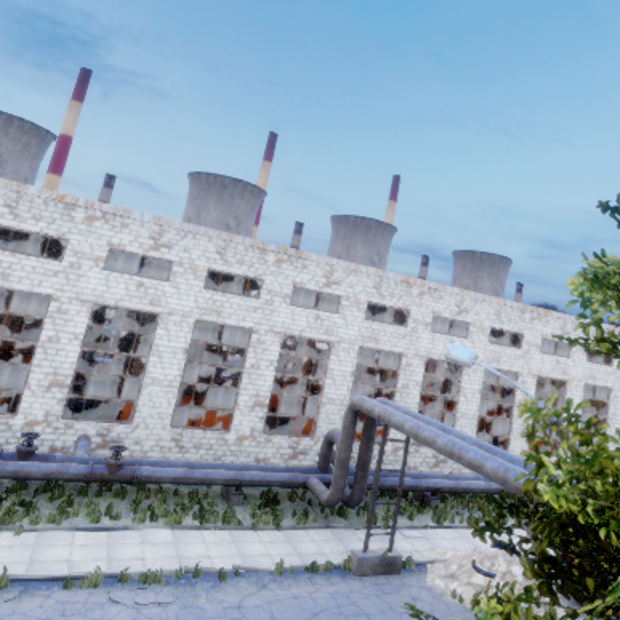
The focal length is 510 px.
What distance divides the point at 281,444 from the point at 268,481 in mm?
4831

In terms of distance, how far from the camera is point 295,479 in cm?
2380

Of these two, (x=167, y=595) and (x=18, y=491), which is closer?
(x=167, y=595)

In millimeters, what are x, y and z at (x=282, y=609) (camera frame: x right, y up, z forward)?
(-590, -8207, 16041)

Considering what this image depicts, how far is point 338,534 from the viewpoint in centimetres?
2172

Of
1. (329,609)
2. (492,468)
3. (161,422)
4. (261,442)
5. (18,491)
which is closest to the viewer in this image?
(492,468)

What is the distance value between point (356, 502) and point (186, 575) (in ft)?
23.8

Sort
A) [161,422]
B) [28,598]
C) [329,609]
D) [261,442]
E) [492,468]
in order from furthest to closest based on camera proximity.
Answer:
[261,442], [161,422], [329,609], [28,598], [492,468]

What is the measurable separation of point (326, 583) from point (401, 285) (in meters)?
16.5

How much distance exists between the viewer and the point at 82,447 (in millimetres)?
23274

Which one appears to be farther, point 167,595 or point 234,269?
point 234,269

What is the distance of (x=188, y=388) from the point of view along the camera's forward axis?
39221 mm

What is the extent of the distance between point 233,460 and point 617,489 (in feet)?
78.7

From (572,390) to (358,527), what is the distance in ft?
68.5

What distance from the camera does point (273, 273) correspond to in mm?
27435

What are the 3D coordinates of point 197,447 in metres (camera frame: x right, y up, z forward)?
(-5.12, -6.35, 26.80)

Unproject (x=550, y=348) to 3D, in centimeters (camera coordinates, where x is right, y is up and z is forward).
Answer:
(2651, -419, 5461)

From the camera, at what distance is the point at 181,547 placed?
1892 centimetres

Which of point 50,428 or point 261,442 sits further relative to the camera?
point 261,442

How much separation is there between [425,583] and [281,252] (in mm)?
15906

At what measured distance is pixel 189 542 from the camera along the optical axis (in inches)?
761

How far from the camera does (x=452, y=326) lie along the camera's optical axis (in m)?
53.1

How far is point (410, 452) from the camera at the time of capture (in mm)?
30848
